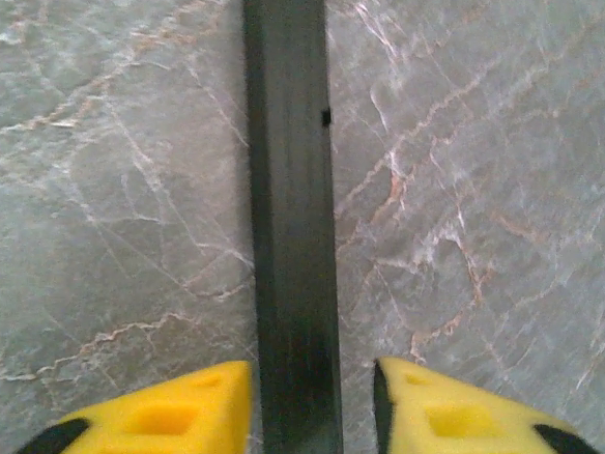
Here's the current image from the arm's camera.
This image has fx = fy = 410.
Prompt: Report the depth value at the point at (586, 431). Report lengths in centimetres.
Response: 16.1

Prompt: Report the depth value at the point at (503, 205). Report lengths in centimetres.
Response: 14.1

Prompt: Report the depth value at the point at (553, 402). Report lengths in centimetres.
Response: 15.3

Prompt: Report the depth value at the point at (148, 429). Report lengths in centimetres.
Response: 7.3

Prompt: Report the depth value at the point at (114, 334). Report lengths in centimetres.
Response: 9.4

